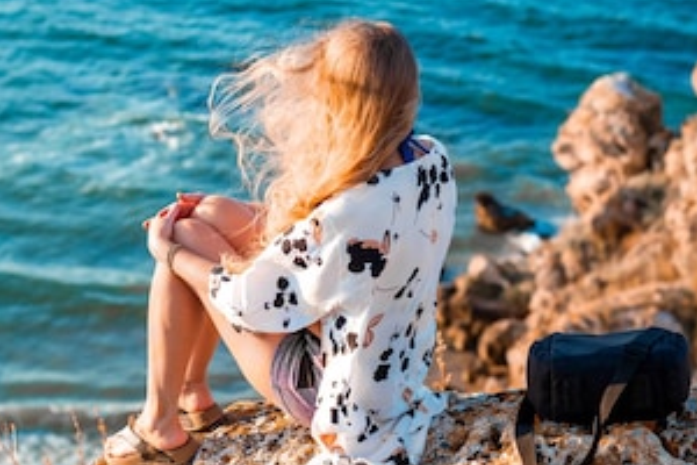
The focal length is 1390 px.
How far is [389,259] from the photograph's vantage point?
440cm

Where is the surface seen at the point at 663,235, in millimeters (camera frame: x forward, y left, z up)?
(14344, -3241, -34)

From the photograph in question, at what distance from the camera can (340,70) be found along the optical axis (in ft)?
14.3

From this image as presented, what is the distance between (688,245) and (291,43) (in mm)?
9476

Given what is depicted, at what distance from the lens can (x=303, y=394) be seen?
4.69m

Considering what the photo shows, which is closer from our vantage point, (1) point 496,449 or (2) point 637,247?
(1) point 496,449

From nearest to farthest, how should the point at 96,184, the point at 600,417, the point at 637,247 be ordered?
the point at 600,417 < the point at 637,247 < the point at 96,184

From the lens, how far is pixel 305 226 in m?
4.39

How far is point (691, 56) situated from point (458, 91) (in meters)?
4.18

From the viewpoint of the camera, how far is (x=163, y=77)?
2251 cm

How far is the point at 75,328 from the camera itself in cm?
1655

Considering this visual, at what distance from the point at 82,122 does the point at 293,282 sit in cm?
1736

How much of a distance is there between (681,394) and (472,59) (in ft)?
65.6

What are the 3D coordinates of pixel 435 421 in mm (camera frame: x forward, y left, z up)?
(4678, -292, -634)

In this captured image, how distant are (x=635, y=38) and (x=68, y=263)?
11.4 m

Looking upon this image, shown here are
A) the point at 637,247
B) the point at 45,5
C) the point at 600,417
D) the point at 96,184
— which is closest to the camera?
the point at 600,417

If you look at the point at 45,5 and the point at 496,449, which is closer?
the point at 496,449

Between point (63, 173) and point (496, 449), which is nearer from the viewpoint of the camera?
point (496, 449)

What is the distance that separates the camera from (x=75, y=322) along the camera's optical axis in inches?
657

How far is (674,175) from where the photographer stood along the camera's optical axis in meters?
16.3

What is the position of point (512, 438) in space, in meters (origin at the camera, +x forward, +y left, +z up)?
(4.47, -0.52, -0.66)

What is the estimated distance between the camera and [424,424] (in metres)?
4.56

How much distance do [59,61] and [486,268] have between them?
10.1m
